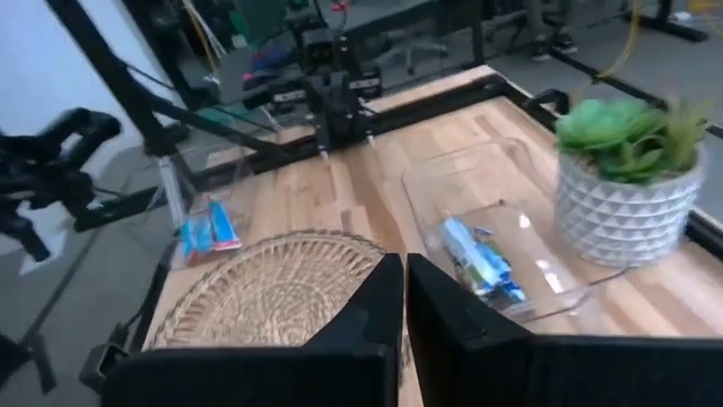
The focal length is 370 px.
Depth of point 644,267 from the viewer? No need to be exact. Seen from the camera, point 644,267 lies at a depth of 0.41 m.
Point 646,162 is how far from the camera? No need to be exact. The camera sees point 646,162 at a depth of 0.35 m.
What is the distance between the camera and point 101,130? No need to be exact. The camera sees point 101,130 at a depth of 0.92 m.
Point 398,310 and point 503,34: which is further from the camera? Comparing point 503,34 and point 398,310, the more distant object is point 503,34.
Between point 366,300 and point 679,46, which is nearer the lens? In the comparison between point 679,46 and point 366,300, the closer to the camera is point 366,300.
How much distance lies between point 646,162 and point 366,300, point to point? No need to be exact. The estimated distance from point 366,300 to point 646,162 is 0.39 m.
